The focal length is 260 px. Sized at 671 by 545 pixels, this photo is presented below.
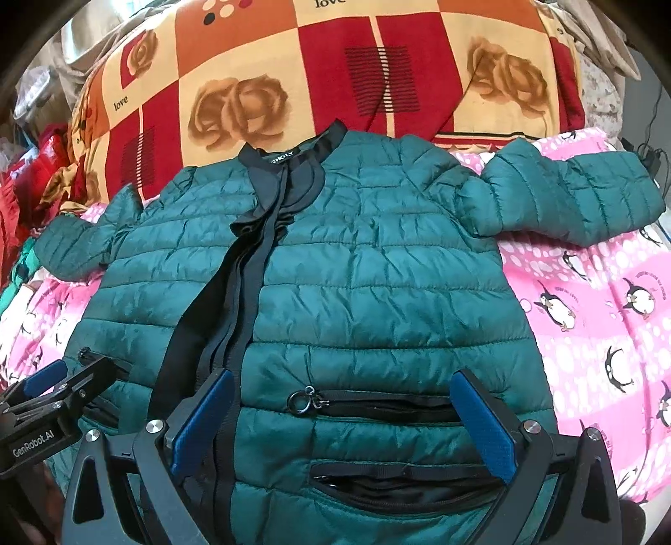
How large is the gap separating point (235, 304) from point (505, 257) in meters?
0.249

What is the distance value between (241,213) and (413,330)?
0.219 metres

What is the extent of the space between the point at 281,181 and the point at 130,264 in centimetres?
20.8

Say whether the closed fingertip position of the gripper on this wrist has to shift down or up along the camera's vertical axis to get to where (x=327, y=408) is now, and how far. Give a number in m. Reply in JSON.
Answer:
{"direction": "down", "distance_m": 0.026}

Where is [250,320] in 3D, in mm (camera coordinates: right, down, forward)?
(-61, 16, 173)

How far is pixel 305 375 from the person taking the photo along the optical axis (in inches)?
5.72

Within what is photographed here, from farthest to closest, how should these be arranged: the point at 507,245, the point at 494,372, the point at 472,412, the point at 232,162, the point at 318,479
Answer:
the point at 232,162, the point at 507,245, the point at 494,372, the point at 318,479, the point at 472,412

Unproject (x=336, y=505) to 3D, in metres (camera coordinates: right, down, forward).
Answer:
(-0.001, 0.108, 0.102)

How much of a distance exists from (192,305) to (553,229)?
335 mm

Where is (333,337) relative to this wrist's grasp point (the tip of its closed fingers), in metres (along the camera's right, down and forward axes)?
(-0.004, -0.012, 0.030)

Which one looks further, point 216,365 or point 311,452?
point 216,365

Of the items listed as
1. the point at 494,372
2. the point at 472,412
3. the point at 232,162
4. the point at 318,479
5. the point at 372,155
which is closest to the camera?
the point at 472,412

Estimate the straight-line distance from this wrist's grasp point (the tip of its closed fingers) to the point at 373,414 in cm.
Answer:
3.3

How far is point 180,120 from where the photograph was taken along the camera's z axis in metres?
0.347

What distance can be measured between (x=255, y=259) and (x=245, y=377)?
10.2cm

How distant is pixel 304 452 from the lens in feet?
0.397

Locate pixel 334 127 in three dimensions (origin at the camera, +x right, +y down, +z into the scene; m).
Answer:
(-0.006, -0.256, 0.329)

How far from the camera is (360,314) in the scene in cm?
16.7

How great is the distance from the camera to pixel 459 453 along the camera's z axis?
110mm

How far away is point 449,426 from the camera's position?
120 mm

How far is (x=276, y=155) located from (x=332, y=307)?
0.291 metres

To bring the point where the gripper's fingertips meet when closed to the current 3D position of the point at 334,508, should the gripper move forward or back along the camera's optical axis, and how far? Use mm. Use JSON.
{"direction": "back", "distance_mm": 28}

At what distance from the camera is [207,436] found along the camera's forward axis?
3.04 inches

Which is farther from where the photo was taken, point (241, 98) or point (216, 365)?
point (241, 98)

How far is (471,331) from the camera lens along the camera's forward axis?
152mm

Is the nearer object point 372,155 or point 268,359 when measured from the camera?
point 268,359

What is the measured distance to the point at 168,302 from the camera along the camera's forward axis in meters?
0.189
